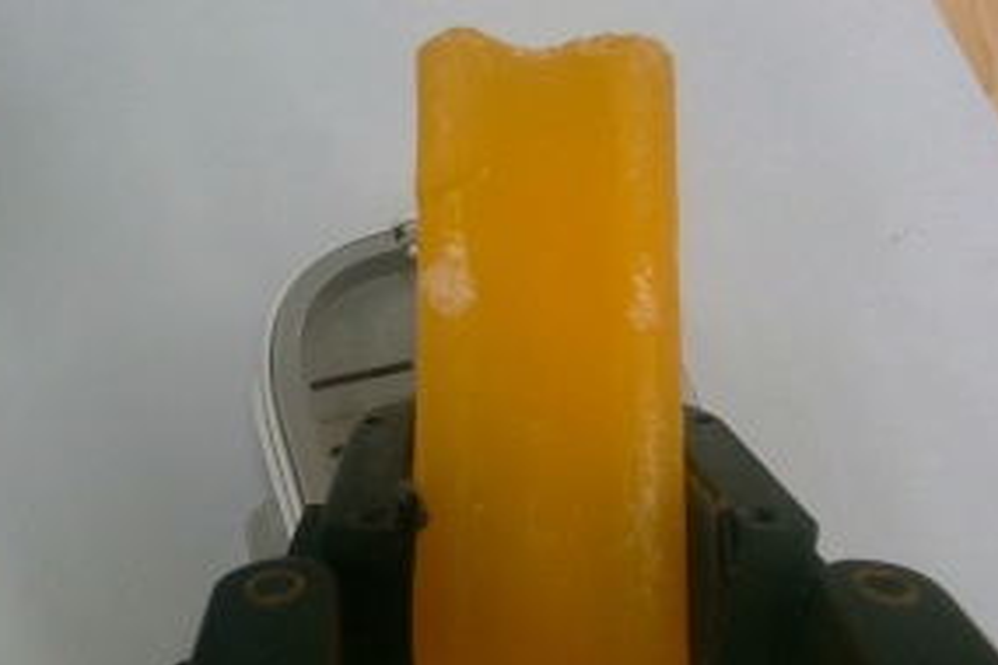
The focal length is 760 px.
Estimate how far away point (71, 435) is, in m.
0.211
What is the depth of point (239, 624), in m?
0.066
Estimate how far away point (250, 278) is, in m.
0.222
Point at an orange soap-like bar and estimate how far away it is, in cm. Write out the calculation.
Location: (548, 449)
Edges: (418, 435), (681, 435)
Apparent span = 681 - 418 = 263 px
Actual span ~ 2.9 cm
Depth = focal length * actual span / apparent span = 760 * 2.9 / 263 = 8.4 cm
